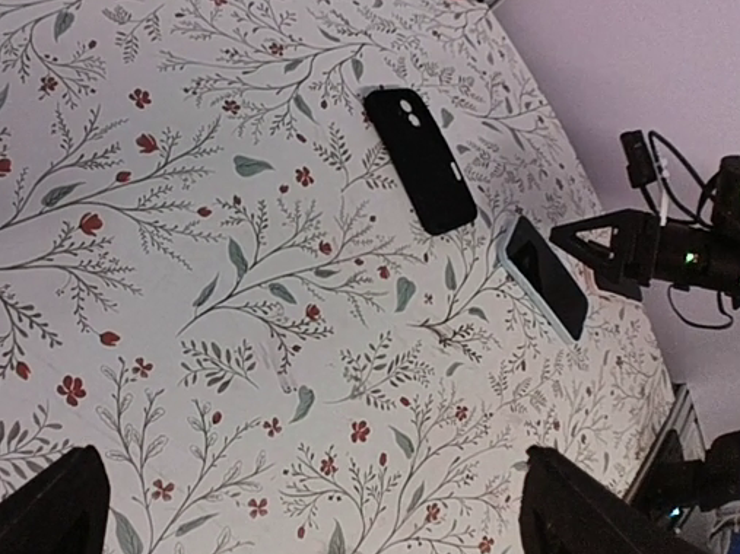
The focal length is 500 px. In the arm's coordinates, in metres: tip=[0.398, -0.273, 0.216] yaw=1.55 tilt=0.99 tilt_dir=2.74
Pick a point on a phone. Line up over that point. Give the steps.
Phone: at (397, 112)
Spot straight below the gripper: (136, 455)
Gap right in the image ≈ 0.207 m
Gap up in the image ≈ 0.317 m
Image right, in the arm's axes = (cos(yaw), sin(yaw)) = (cos(1.55), sin(1.55)) = (0.021, 1.000)
Image up, in the arm's axes = (-sin(yaw), cos(yaw)) = (-1.000, 0.021)
Move = gap right × image right + gap up × image up = 0.207 × (0.021, 1.000) + 0.317 × (-1.000, 0.021) = (-0.313, 0.214) m
Target = tip + move = (0.398, -0.273) + (-0.313, 0.214) = (0.085, -0.059) m
Distance to move = √((-0.313)² + 0.214²) = 0.379 m
Lined up before the move (within 0.02 m)? 0.379 ≥ 0.02, so no
